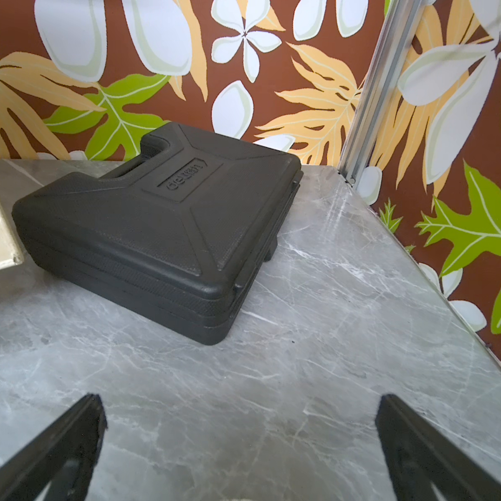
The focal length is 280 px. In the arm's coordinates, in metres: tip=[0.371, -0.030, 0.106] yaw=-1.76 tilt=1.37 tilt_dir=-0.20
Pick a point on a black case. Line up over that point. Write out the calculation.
Black case: at (162, 224)
Where the gripper would land: (225, 495)
Error right in the image ≈ -0.060 m
Error up in the image ≈ 0.136 m
Image right, in the arm's axes = (cos(yaw), sin(yaw)) = (cos(-1.76), sin(-1.76)) = (-0.188, -0.982)
Image up, in the arm's axes = (-sin(yaw), cos(yaw)) = (0.982, -0.188)
Move = error right × image right + error up × image up = -0.060 × (-0.188, -0.982) + 0.136 × (0.982, -0.188) = (0.145, 0.033) m
New position = tip + move = (0.371, -0.030) + (0.145, 0.033) = (0.516, 0.003) m
Length of the move = √(0.145² + 0.033²) = 0.149 m
Already lined up (within 0.02 m)? 0.149 ≥ 0.02, so no
